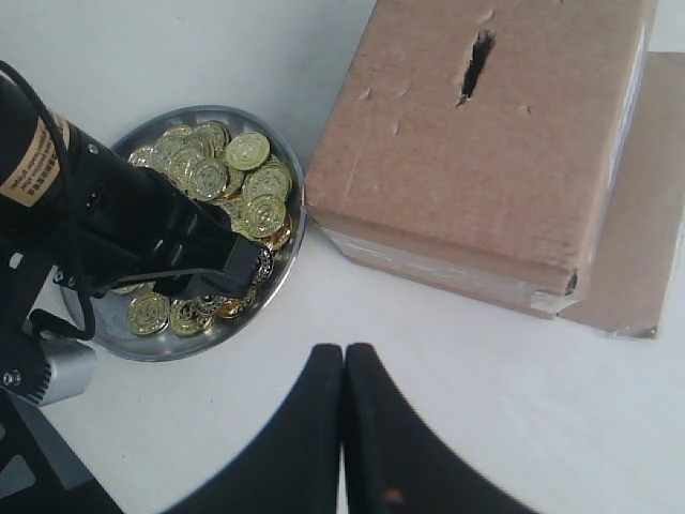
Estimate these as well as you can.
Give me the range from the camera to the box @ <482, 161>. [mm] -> 245
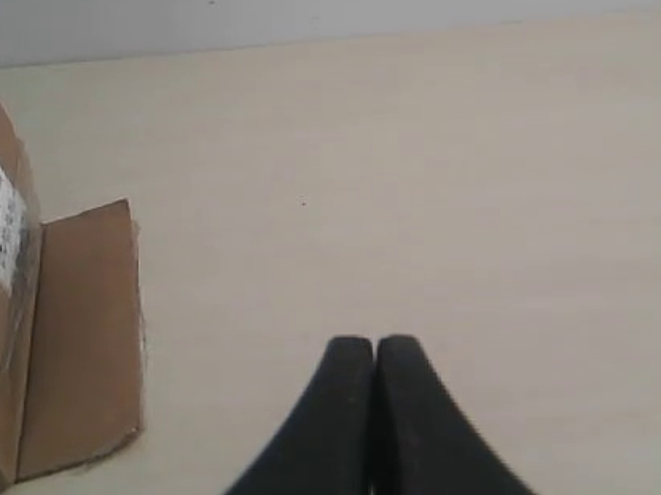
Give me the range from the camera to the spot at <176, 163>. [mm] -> 536
